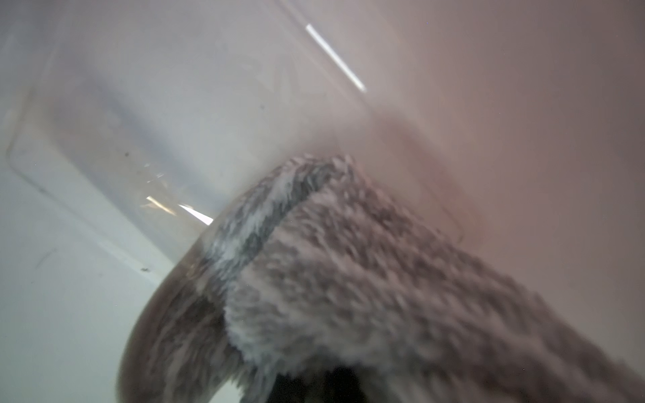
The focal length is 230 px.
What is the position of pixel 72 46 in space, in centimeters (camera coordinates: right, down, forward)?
(-8.9, -5.4, 8.4)

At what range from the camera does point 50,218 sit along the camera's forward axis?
103 mm

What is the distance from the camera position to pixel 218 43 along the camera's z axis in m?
0.079

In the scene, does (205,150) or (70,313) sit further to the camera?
(70,313)

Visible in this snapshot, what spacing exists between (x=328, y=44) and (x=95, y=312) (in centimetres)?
15.9

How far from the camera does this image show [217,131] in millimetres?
86

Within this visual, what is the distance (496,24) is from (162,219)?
0.465ft

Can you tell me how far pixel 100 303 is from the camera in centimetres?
11.3

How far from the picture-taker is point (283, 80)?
80 millimetres

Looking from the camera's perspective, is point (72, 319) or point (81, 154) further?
point (72, 319)

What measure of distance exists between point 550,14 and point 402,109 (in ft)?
0.169

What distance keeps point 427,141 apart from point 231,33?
0.255ft

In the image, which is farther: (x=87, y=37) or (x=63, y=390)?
(x=63, y=390)

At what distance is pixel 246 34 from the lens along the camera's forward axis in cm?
7.7

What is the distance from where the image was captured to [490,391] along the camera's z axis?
4.7 centimetres

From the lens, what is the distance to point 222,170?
0.294ft

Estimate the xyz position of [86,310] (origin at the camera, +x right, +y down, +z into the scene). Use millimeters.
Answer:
(-114, 52, 115)
